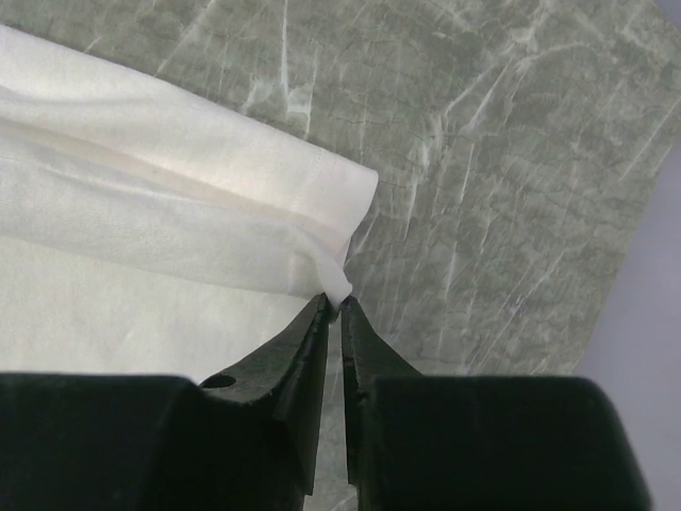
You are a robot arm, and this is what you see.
The direct distance between the surface at (231, 34) and the surface at (638, 181) works out to 22.7 centimeters.
The camera is separated from the surface at (231, 34) by 14.1 centimeters.
Seen from the camera, the surface at (638, 181) lies at a depth of 23.4 centimeters.
Of the surface at (528, 266) and the surface at (134, 208), the more distant from the viewpoint is the surface at (528, 266).
The depth at the surface at (576, 316) is 23.1 centimeters.
Between the surface at (39, 289) and the surface at (134, 208), the distance is 3.9 centimeters.
